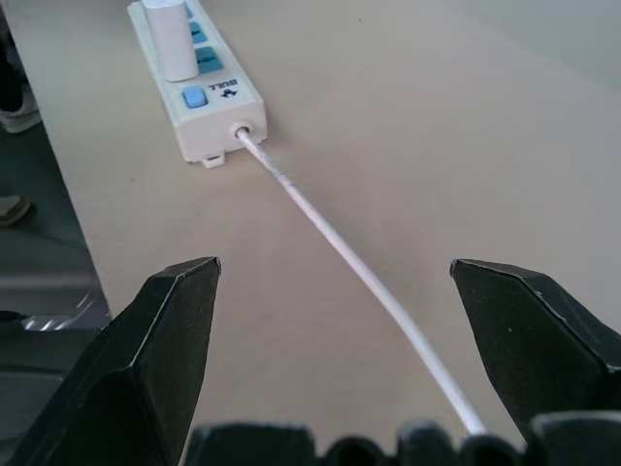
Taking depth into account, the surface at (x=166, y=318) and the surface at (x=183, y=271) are 1.5 centimetres apart.
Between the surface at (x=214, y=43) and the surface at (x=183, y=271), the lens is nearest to the surface at (x=183, y=271).
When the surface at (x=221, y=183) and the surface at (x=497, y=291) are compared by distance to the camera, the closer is the surface at (x=497, y=291).
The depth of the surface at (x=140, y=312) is 6.6 centimetres.
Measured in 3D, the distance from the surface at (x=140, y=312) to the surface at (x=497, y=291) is 7.1 centimetres.
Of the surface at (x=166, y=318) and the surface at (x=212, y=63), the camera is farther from the surface at (x=212, y=63).
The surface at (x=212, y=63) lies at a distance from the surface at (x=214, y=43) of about 2.8 centimetres.
